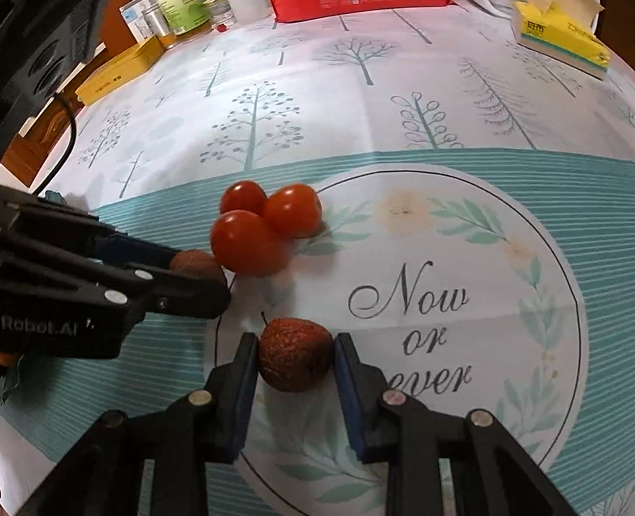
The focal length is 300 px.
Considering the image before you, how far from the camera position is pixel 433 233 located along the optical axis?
14.7 centimetres

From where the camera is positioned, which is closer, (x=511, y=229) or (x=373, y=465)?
(x=373, y=465)

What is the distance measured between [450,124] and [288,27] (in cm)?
31.0

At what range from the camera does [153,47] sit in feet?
1.295

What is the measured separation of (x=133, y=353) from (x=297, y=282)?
0.108 m

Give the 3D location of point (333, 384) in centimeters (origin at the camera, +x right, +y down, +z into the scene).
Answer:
(0.7, 5.5, 12.2)

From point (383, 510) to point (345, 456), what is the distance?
0.107ft

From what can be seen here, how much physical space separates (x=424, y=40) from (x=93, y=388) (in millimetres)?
439

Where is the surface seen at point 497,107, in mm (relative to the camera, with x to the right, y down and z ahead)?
(147, -121, 184)

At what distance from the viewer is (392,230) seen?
15.2 centimetres

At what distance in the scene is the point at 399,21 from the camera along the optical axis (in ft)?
0.951

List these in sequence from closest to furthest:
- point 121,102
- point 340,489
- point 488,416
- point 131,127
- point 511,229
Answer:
1. point 488,416
2. point 340,489
3. point 511,229
4. point 131,127
5. point 121,102

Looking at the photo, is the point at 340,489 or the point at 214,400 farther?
the point at 340,489

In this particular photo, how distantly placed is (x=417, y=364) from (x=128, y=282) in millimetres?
119

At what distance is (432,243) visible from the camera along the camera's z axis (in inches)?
5.67

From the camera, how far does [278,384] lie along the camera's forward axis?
106 mm

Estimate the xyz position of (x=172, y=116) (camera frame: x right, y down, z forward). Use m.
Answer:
(-0.150, -0.151, 0.261)

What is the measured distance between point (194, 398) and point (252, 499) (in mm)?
77

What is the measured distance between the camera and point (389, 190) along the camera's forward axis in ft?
0.537

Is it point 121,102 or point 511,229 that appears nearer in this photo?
point 511,229

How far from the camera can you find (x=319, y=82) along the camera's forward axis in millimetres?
232

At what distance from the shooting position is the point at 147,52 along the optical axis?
0.381 m

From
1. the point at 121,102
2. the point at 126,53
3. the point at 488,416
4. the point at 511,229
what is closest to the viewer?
the point at 488,416
